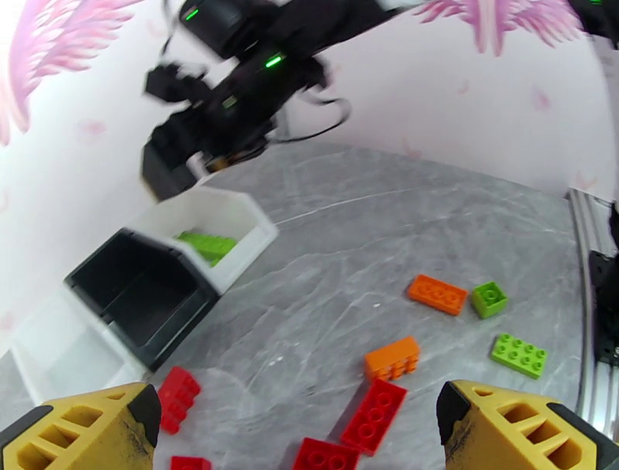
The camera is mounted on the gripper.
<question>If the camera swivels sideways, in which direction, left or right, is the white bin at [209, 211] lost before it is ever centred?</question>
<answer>right</answer>
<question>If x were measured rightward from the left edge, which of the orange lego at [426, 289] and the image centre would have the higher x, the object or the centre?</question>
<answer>the object</answer>
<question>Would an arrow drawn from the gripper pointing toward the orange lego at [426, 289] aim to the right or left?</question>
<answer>right</answer>
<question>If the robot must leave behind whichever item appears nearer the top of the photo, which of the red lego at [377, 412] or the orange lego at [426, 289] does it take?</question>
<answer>the red lego</answer>
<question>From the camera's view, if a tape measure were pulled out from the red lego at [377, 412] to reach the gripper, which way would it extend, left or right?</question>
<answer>left</answer>
